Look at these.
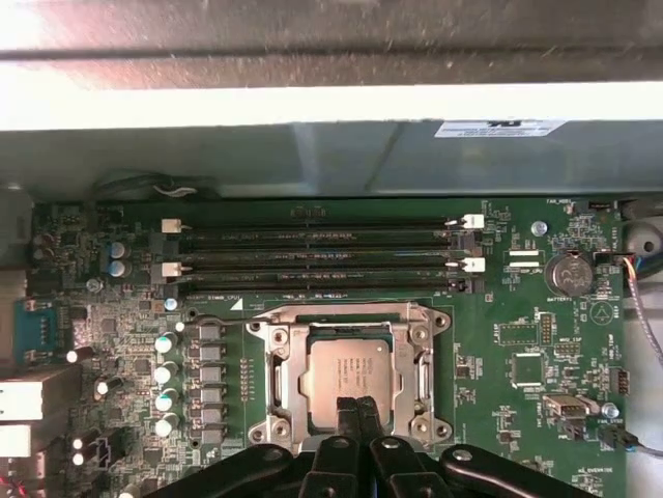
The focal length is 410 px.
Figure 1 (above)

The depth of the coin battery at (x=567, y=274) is 20.3 centimetres.
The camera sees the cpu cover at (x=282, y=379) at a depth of 20.0 centimetres.
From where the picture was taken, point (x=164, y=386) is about 20.6 centimetres away.
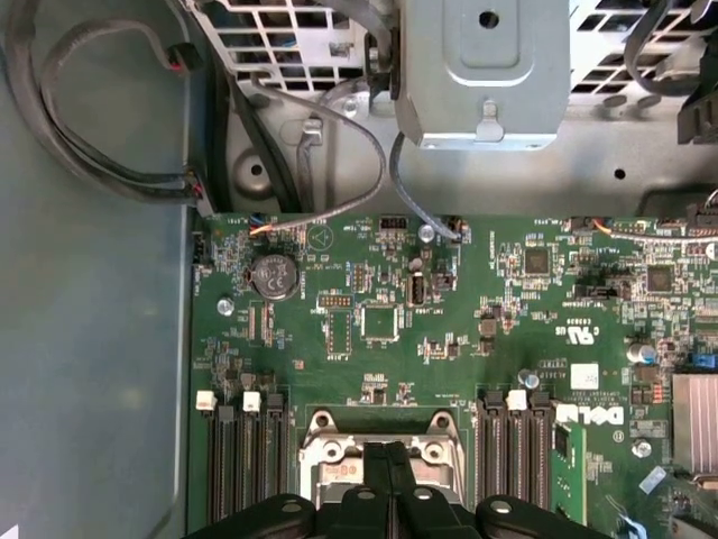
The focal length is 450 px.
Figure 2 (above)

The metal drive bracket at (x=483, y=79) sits 13.0 centimetres from the camera.
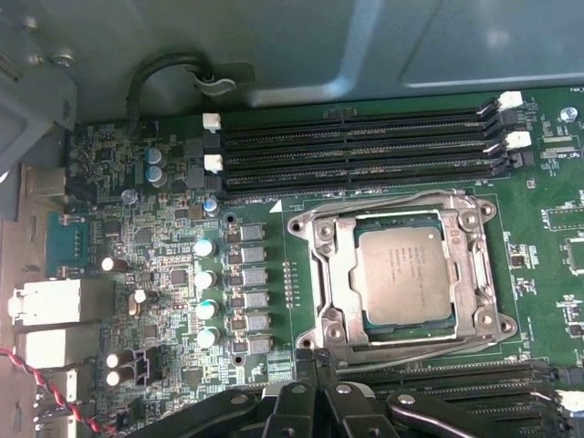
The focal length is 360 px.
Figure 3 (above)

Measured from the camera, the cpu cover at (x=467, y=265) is 16.6 centimetres away.
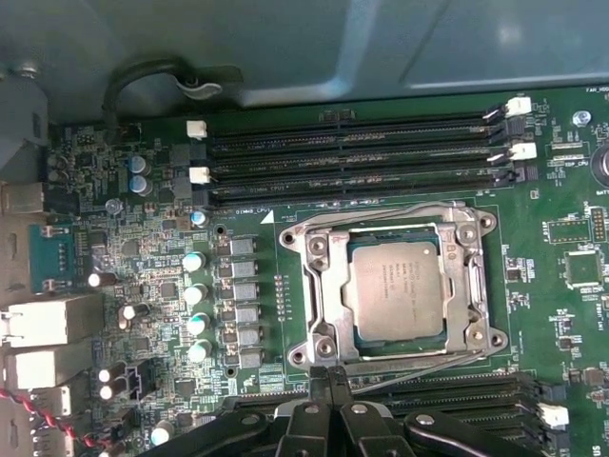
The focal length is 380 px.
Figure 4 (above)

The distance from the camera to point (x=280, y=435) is 10.3 centimetres.
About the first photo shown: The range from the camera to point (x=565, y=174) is 16.7 centimetres.
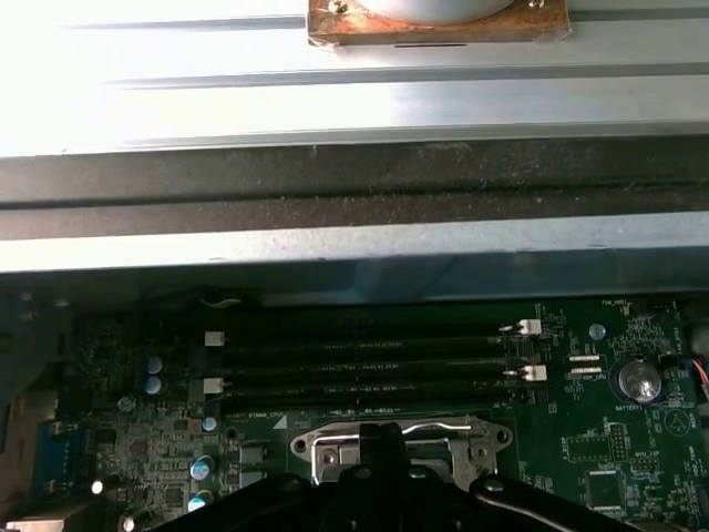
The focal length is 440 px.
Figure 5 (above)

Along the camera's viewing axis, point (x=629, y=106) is 25.6 centimetres out.
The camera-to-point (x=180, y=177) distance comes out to 6.8 centimetres.
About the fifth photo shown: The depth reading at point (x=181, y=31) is 26.5 centimetres.
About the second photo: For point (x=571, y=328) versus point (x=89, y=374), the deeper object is point (x=571, y=328).
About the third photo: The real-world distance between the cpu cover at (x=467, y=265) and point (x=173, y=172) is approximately 14.9 centimetres.
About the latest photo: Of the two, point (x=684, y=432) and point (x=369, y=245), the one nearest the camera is point (x=369, y=245).
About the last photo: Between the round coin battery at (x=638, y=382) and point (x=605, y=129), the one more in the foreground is the round coin battery at (x=638, y=382).
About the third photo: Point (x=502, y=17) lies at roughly 13.7 centimetres from the camera.
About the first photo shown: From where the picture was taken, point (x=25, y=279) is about 18.2 centimetres away.
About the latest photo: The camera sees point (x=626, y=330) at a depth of 21.4 centimetres.
